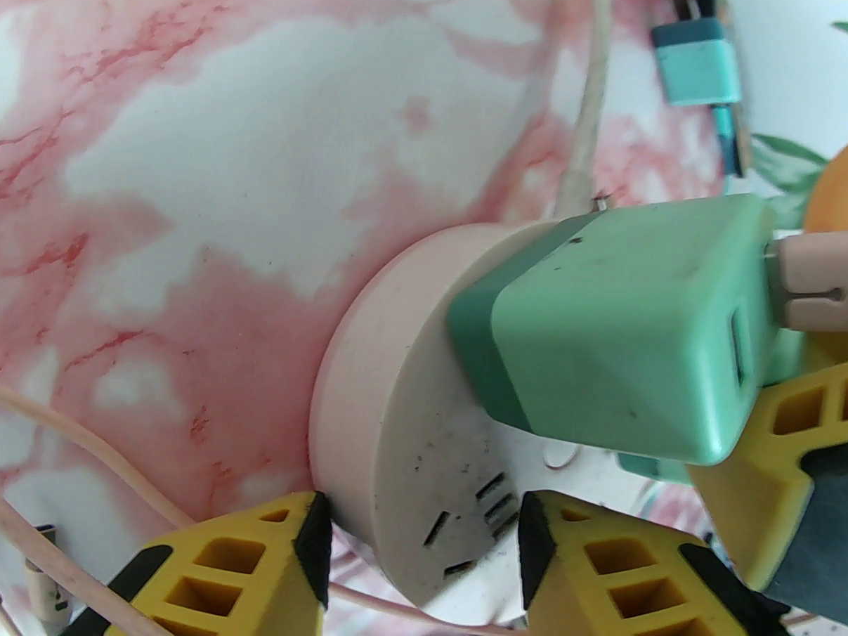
Query: To bring the socket into the middle of the view after focusing on the teal plug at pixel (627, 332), should I tell the operator to pan right or left?
Result: Left
Query: Suppose the teal plug were placed in the socket's spot. Would it appear smaller in the camera image than it does now?
Result: Yes
Query: Using clock directions with 12 straight ahead, is the teal plug nearer 3 o'clock or 9 o'clock for someone behind the camera facing the same way?
Result: 3 o'clock
